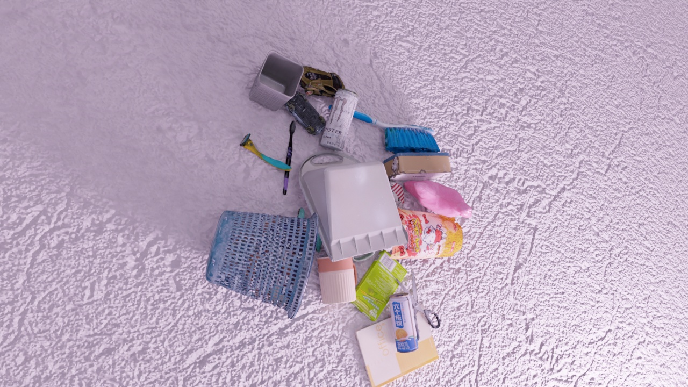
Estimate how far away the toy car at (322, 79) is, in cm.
123.5
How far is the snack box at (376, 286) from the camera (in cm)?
121.5
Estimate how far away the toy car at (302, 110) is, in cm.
121.5
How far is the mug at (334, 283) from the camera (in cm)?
115.4
